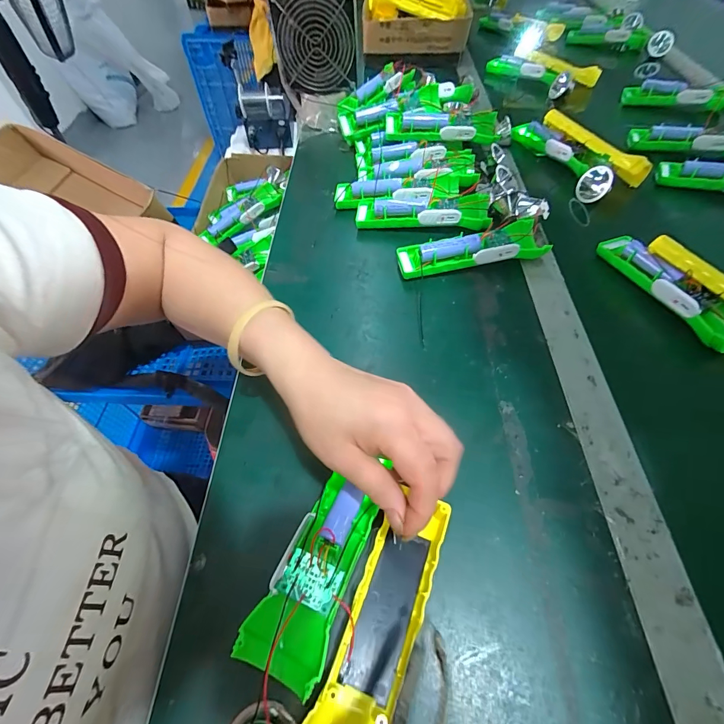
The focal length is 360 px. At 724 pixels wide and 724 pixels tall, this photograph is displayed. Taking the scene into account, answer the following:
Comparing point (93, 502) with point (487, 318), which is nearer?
point (93, 502)

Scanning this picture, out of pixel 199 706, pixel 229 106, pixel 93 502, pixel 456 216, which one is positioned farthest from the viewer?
pixel 229 106

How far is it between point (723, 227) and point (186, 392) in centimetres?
81.1

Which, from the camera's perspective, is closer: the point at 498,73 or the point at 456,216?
the point at 456,216

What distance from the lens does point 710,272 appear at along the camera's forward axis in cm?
35.1

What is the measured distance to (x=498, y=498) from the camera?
27.8cm

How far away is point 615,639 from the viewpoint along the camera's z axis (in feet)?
0.738

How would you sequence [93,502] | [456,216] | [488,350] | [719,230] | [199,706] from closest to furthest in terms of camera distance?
[93,502], [199,706], [488,350], [456,216], [719,230]

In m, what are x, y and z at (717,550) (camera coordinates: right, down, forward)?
(0.366, 0.194, 0.372)

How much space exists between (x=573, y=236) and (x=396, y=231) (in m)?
0.294

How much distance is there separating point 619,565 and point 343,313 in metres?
0.307

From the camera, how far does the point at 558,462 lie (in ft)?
0.949

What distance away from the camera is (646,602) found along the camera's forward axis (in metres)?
0.235

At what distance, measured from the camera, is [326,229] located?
0.473 metres

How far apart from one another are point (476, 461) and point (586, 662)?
0.437 feet

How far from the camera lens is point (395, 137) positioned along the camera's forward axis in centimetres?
53.8

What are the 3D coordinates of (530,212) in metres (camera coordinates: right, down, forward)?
(0.203, -0.179, 0.434)

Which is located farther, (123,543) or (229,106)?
(229,106)

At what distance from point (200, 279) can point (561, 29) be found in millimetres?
1141

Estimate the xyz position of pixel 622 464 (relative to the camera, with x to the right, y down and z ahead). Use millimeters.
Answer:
(207, 82, 287)

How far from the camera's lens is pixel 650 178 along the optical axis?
0.525 meters

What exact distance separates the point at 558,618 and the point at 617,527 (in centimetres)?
7.9

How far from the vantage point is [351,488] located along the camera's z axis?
251 mm
